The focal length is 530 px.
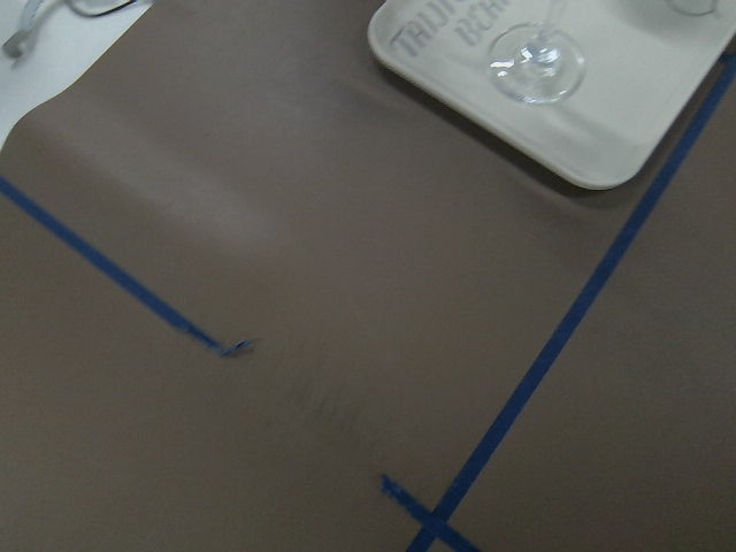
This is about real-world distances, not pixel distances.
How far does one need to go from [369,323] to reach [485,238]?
0.099 metres

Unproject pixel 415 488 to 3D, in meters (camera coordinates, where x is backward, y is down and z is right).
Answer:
(-0.325, 0.127, 0.029)

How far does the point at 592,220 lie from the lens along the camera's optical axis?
36.7cm

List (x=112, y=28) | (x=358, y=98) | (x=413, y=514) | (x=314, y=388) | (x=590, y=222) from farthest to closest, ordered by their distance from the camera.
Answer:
(x=112, y=28)
(x=358, y=98)
(x=590, y=222)
(x=314, y=388)
(x=413, y=514)

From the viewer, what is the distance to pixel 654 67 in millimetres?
396

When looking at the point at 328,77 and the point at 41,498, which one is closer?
the point at 41,498

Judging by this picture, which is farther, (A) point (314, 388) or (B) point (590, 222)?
(B) point (590, 222)

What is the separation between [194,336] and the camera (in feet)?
1.167

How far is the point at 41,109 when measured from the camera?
0.410m

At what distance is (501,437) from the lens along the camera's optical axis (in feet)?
1.084

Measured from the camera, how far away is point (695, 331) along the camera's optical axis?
0.343 metres

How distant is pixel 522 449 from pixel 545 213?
0.158 metres

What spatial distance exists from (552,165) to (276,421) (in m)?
0.254

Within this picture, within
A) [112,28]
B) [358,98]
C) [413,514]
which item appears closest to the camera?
[413,514]

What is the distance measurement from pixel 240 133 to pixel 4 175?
0.179 metres

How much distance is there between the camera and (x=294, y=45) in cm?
41.6

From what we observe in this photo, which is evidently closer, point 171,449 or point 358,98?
point 171,449

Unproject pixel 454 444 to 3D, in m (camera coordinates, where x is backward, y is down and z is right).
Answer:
(-0.331, 0.102, 0.053)

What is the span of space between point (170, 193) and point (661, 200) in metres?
0.345

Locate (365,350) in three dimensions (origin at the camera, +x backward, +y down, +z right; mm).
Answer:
(-349, 46, -2)

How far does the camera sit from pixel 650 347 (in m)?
0.341

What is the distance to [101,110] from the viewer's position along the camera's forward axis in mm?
407

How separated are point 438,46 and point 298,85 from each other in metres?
0.111
